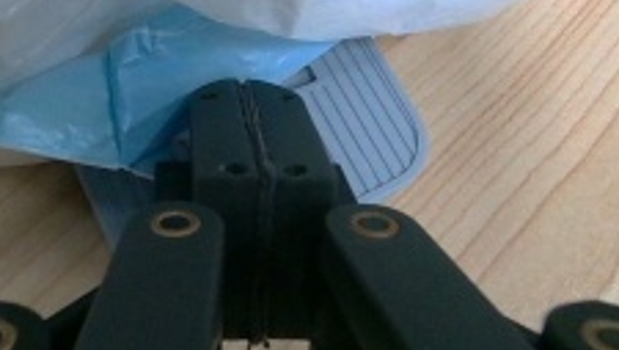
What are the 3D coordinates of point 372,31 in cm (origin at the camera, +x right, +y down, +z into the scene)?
(0.9, -2.3, 9.6)

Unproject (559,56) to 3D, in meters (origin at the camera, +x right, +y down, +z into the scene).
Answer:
(0.061, -0.030, 0.162)

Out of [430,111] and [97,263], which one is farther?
[430,111]

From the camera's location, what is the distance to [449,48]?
0.155m

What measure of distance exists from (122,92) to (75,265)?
0.046 meters

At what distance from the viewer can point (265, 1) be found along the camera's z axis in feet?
0.255

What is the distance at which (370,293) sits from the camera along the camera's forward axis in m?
0.067

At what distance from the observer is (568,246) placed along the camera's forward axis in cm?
13.6

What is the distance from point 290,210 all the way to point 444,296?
0.91 inches

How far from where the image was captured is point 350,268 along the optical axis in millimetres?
71

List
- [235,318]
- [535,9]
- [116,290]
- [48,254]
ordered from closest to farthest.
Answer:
[116,290] → [235,318] → [48,254] → [535,9]

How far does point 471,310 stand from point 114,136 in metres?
0.049

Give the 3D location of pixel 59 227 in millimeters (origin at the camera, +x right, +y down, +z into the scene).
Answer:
(-49, 10, 111)

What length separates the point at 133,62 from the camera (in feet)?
0.261

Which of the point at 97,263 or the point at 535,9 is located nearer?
the point at 97,263

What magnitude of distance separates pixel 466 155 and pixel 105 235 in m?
0.082

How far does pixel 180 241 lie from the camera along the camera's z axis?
70mm

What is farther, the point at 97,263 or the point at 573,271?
the point at 573,271

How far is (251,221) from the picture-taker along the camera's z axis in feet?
0.265

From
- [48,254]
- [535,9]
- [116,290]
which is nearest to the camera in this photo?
[116,290]

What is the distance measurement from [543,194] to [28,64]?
11.2cm

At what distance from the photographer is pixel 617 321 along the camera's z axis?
0.069 metres

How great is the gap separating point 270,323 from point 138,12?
4.7 cm
